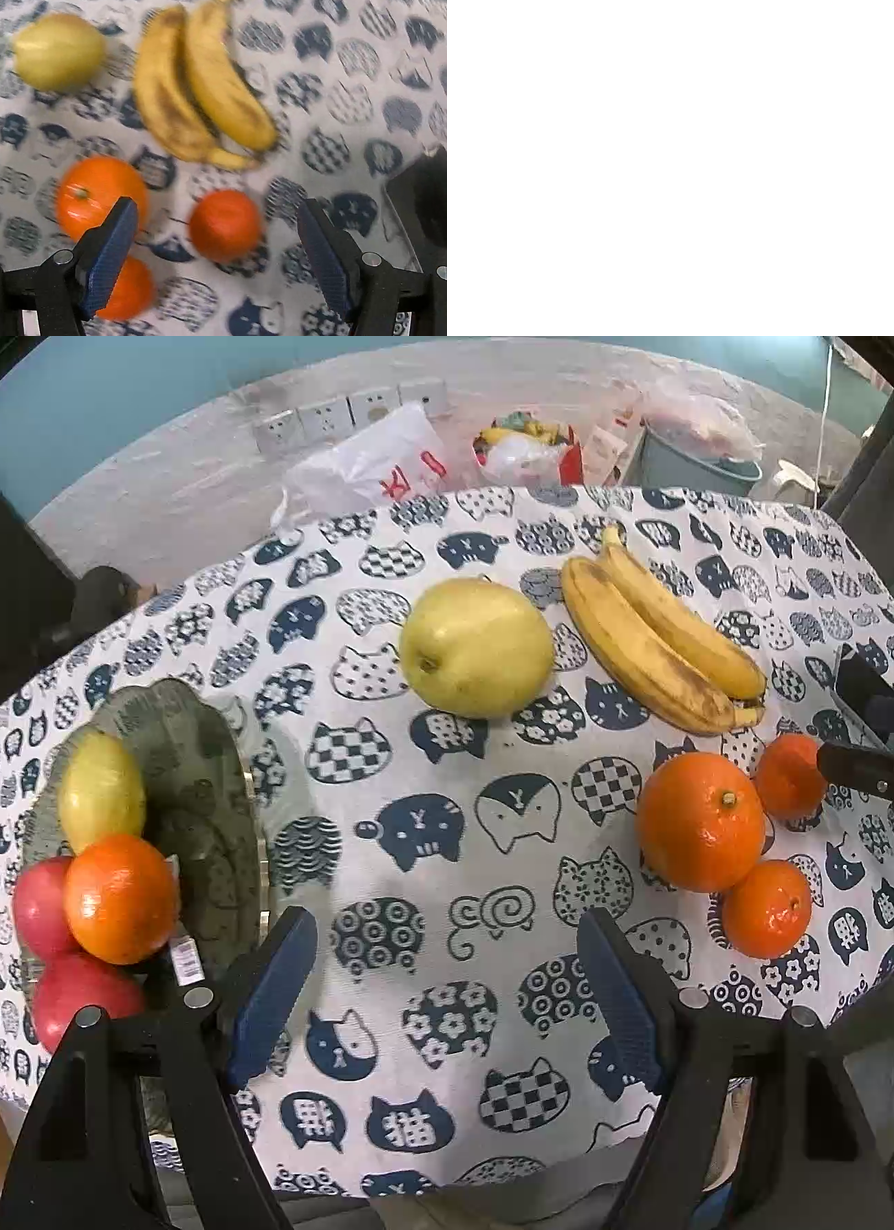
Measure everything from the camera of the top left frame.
Edge to edge, the small orange seen at (224, 224) spans four centimetres.
Out of the small orange seen at (224, 224) and the table seen at (363, 93), closest to the camera is the small orange.
The camera is separated from the bananas seen at (201, 84) by twenty centimetres.
